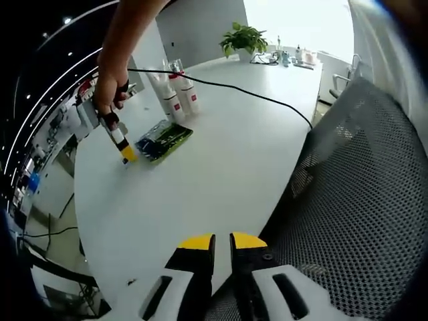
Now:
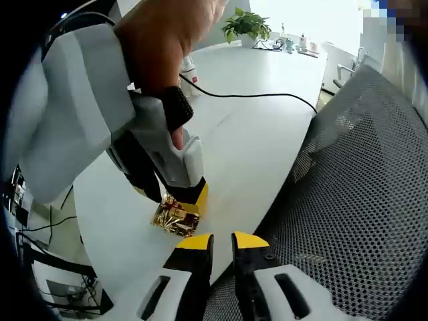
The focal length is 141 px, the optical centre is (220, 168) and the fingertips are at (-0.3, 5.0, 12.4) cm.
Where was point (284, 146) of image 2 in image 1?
[283, 158]
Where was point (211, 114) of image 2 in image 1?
[210, 132]
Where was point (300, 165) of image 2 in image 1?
[298, 180]
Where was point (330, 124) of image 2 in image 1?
[325, 138]
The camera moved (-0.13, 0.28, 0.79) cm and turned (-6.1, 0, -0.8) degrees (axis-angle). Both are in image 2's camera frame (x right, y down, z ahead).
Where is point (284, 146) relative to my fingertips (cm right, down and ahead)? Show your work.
In image 1: (283, 158)
Lens distortion: small
Without the rotation = (283, 158) rotated by (6.1, 0, 0.8) degrees = (284, 144)
Shift in y = 144 - 146 = -2 px, too small to triangulate
Depth ≈ 20.6 cm
Right of the camera ≈ 10.2 cm
Down from the camera ≈ -3.6 cm
Offset = (right, down, depth) - fingertips = (10.2, -3.6, 20.6) - (-0.3, 5.0, 12.4) = (10.5, -8.6, 8.2) cm
Would closing now pinch that exact spot? no
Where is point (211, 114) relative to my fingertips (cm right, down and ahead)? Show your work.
In image 1: (210, 132)
Lens distortion: small
Without the rotation = (210, 132) rotated by (6.1, 0, 0.8) degrees = (210, 115)
Shift in x = 210 - 211 = -1 px, too small to triangulate
Depth ≈ 28.2 cm
Right of the camera ≈ -1.9 cm
Down from the camera ≈ -11.4 cm
Offset = (right, down, depth) - fingertips = (-1.9, -11.4, 28.2) - (-0.3, 5.0, 12.4) = (-1.6, -16.4, 15.8) cm
Would closing now pinch that exact spot? no
